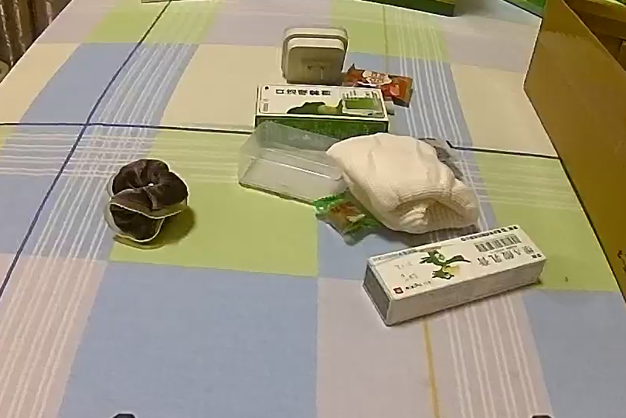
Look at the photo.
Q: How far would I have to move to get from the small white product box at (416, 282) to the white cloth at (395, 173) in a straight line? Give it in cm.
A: 8.8 centimetres
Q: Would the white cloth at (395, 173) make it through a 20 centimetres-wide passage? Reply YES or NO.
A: YES
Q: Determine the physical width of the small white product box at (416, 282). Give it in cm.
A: 4.4 centimetres
